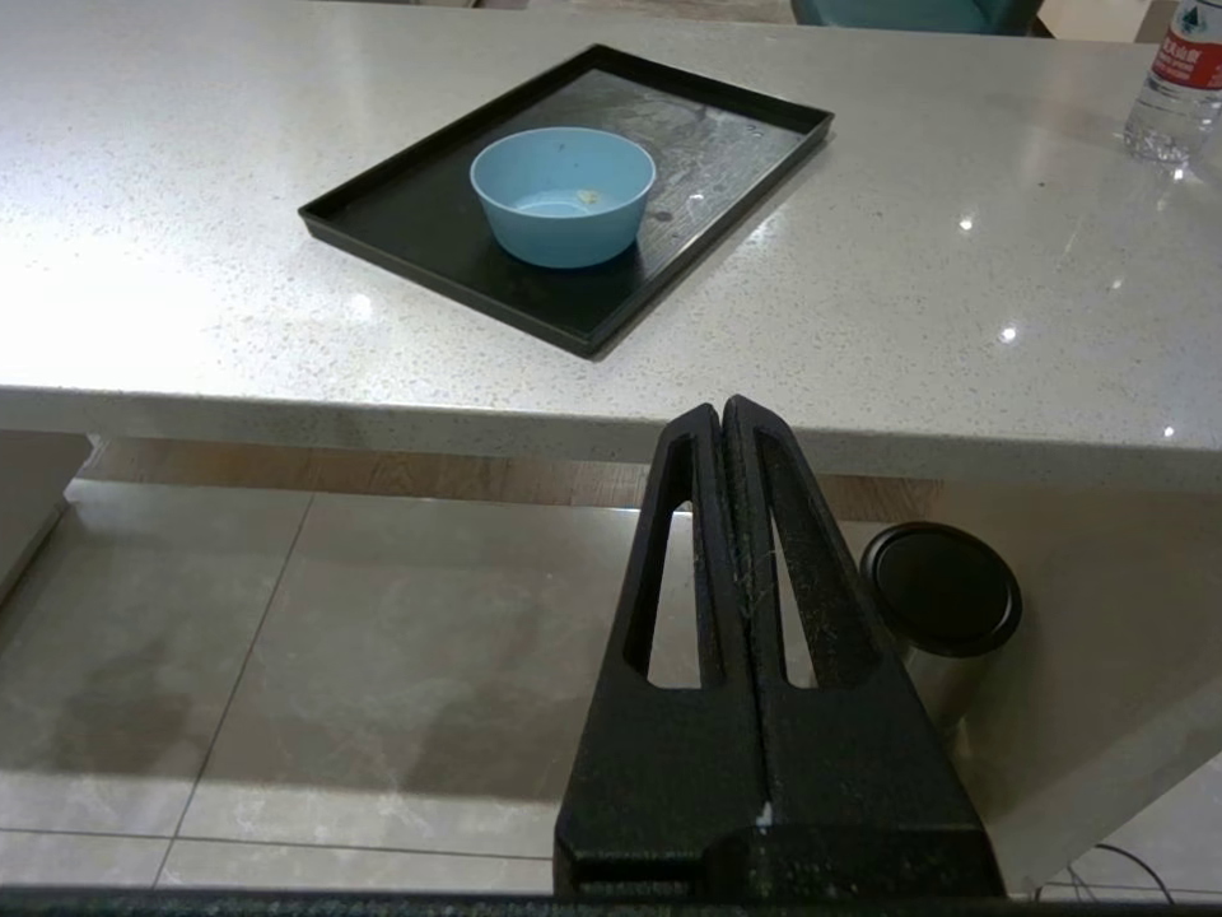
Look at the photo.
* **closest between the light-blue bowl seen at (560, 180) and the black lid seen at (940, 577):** the light-blue bowl
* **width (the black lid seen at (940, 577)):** 20 centimetres
